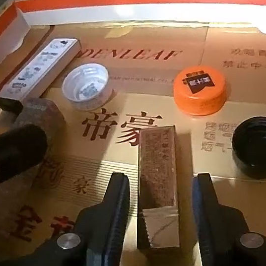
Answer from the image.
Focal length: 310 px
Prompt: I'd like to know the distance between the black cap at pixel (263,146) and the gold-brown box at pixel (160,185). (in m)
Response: 0.052 m

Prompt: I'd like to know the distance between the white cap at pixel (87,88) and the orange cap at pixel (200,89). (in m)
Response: 0.068 m

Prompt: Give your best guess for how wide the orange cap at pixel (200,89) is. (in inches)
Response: 1.2 in

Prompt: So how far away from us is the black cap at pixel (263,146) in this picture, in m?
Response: 0.139 m

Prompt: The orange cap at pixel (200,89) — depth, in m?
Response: 0.166 m

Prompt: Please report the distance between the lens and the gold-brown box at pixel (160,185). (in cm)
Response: 12.8 cm

